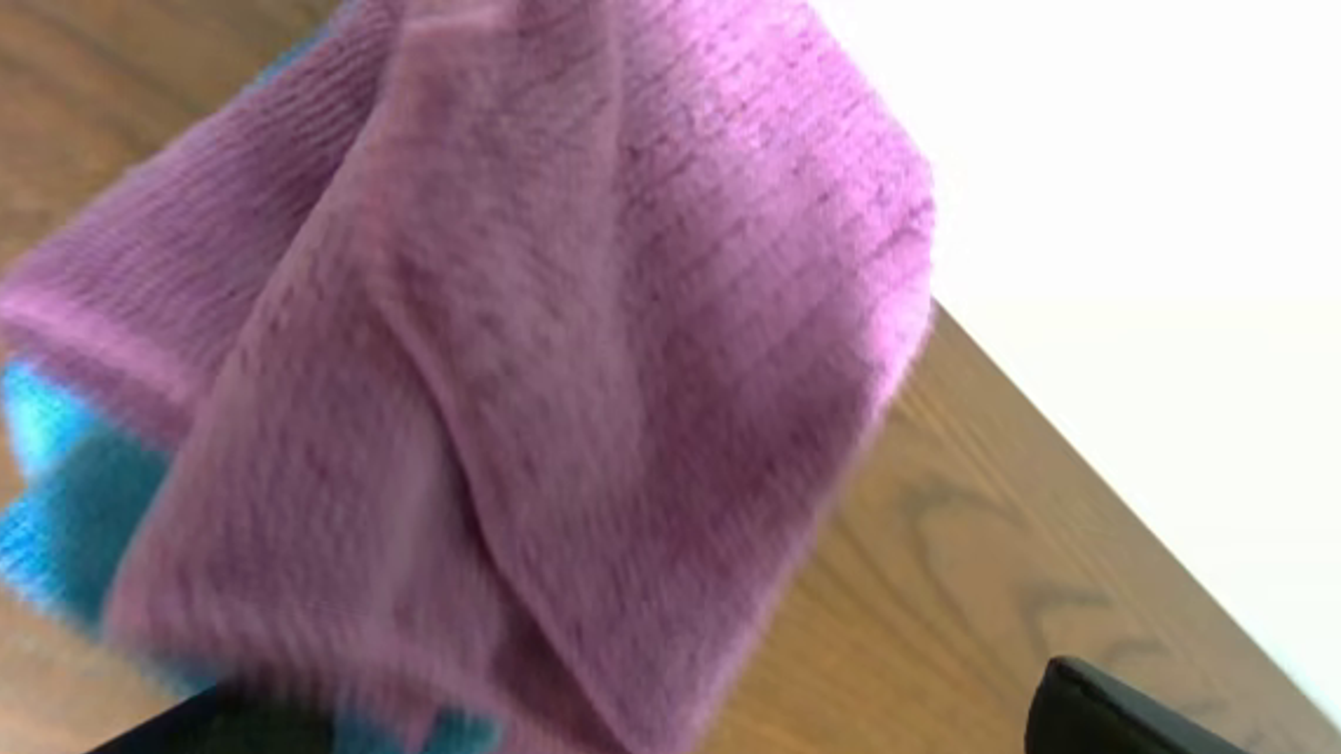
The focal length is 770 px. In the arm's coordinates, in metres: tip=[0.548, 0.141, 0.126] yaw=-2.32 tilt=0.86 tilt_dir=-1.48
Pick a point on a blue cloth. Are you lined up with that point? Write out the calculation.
Blue cloth: at (52, 543)
Spot straight below the gripper: (354, 608)
Gap right in the image ≈ -0.063 m
Gap up in the image ≈ 0.018 m
Image right, in the arm's axes = (cos(yaw), sin(yaw)) = (cos(-2.32), sin(-2.32)) = (-0.681, -0.732)
Image up, in the arm's axes = (-sin(yaw), cos(yaw)) = (0.732, -0.681)
Move = gap right × image right + gap up × image up = -0.063 × (-0.681, -0.732) + 0.018 × (0.732, -0.681) = (0.056, 0.034) m
Goal = tip + move = (0.548, 0.141) + (0.056, 0.034) = (0.604, 0.175) m
Length of the move = √(0.056² + 0.034²) = 0.066 m
Lined up (within 0.02 m)? 0.066 ≥ 0.02, so no
